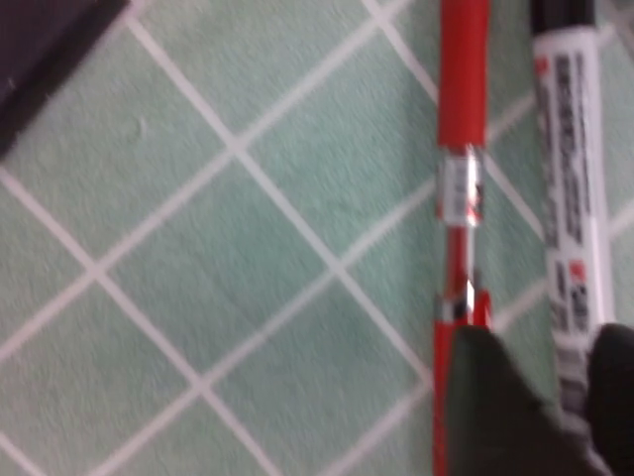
3D dist point (63,30) to the red pen at (461,99): 9.6 cm
the white marker at (570,188) camera distance: 14.7 cm
point (213,397) / the white marker at (570,188) distance: 10.4 cm
point (602,264) z-depth: 14.6 cm
point (198,44)–point (297,351) distance: 8.1 cm
the red pen at (461,99) camera distance: 14.5 cm
line length point (303,96) to point (354,388): 7.7 cm
distance from camera to point (213,397): 15.7 cm
